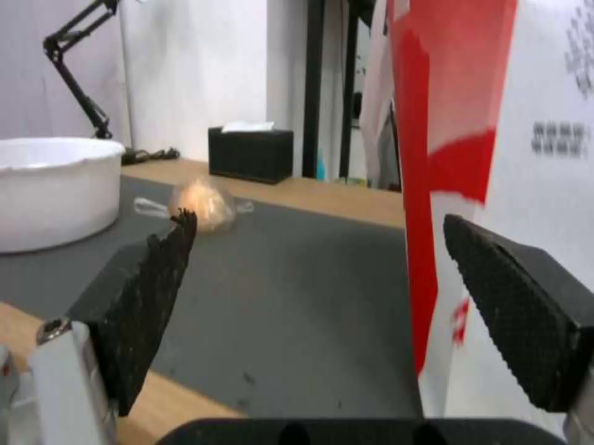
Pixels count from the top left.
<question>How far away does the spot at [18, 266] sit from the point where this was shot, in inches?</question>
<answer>That's 15.3 in.</answer>
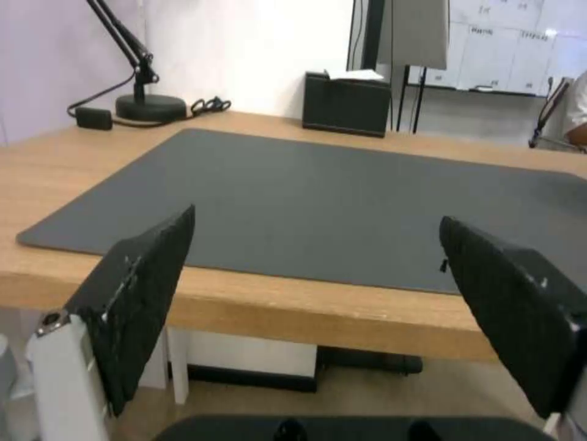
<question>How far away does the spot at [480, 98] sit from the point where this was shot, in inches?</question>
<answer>That's 111.3 in.</answer>
